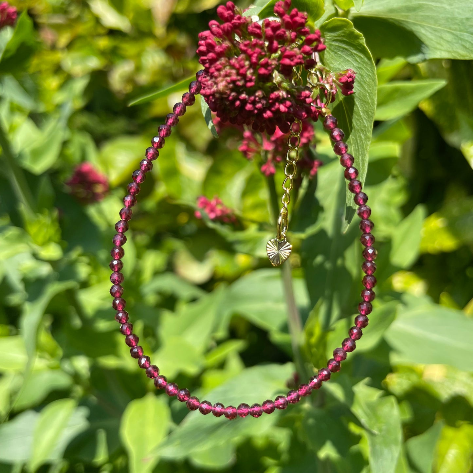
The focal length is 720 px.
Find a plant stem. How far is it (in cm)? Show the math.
Location: (289, 295)
Edges: (269, 176), (303, 381)
Apparent size = sqrt((303 - 269)^2 + (381 - 176)^2) = 208 px
Actual size: about 6.4 cm
Depth = focal length * actual size / apparent size = 720 * 6.4 / 208 = 22.2 cm
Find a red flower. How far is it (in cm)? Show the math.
Location: (88, 184)
Edges: (74, 171), (102, 198)
Apparent size = sqrt((102 - 74)^2 + (198 - 171)^2) = 39 px
Actual size: about 1.7 cm
Depth = focal length * actual size / apparent size = 720 * 1.7 / 39 = 31.4 cm
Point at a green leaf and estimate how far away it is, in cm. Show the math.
Location: (357, 101)
Edges: (345, 19), (346, 226)
Apparent size = sqrt((346 - 345)^2 + (226 - 19)^2) = 207 px
Actual size: about 5.0 cm
Depth = focal length * actual size / apparent size = 720 * 5.0 / 207 = 17.4 cm
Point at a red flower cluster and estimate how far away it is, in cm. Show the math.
Location: (214, 210)
Edges: (197, 202), (236, 219)
Apparent size = sqrt((236 - 197)^2 + (219 - 202)^2) = 43 px
Actual size: about 1.3 cm
Depth = focal length * actual size / apparent size = 720 * 1.3 / 43 = 21.8 cm
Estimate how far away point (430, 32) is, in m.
0.18
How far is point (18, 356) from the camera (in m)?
0.27
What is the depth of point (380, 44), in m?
0.19
